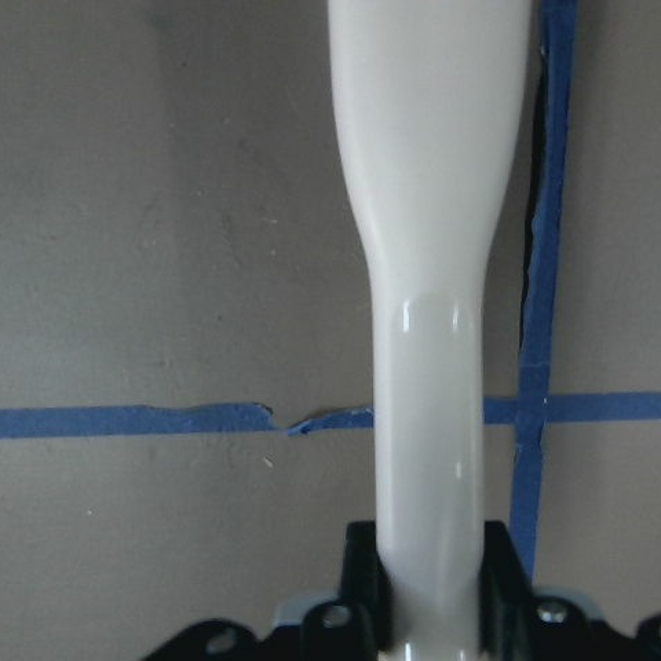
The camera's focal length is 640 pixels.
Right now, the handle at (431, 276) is 8 centimetres from the gripper tips.
